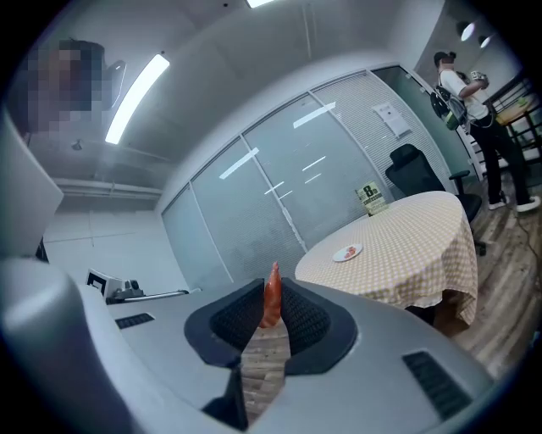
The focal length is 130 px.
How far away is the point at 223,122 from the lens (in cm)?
169.3

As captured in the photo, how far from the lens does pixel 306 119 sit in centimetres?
132.2

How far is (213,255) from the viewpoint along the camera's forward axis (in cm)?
170.1

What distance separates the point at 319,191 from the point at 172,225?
2.474 m

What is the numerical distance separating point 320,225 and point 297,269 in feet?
2.267

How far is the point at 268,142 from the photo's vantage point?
147.3 centimetres

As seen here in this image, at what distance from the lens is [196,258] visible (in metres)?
1.819

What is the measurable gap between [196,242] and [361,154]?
8.131ft

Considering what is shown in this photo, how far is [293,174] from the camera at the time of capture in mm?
1382

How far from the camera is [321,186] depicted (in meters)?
1.293

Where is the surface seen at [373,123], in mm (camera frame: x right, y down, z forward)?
(1192, -1088, 1072)

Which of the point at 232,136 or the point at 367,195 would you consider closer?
the point at 367,195

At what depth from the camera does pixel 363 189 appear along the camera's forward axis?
2.895 feet

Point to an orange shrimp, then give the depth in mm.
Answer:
(272, 297), 101 mm

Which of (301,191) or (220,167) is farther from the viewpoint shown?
(220,167)

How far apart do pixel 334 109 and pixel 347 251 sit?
5.410 feet

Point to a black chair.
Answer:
(412, 169)

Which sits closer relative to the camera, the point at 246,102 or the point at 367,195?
the point at 367,195

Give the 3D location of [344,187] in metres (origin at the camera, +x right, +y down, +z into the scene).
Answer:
(0.758, -0.292, 1.219)
